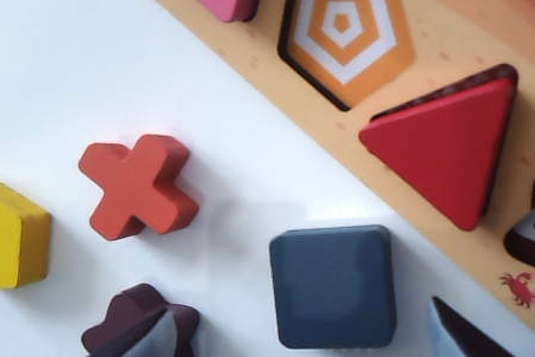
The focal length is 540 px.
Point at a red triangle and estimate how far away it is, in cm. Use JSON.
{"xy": [448, 141], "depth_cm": 12.5}
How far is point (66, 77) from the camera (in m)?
0.17
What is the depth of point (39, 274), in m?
0.18
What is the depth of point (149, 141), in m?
0.15
